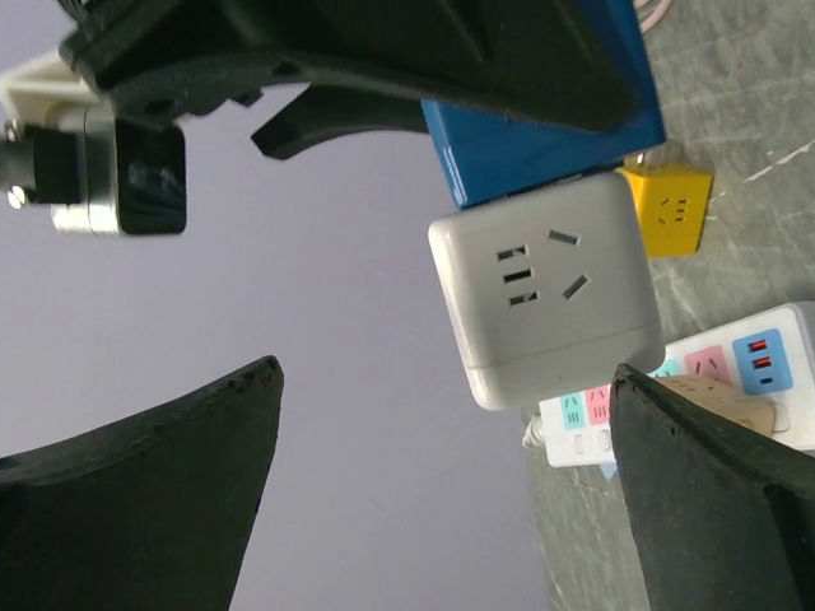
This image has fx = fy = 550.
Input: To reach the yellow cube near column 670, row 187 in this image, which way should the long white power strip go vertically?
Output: up
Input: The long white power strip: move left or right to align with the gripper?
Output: left
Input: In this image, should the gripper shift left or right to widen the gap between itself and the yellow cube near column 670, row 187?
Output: left
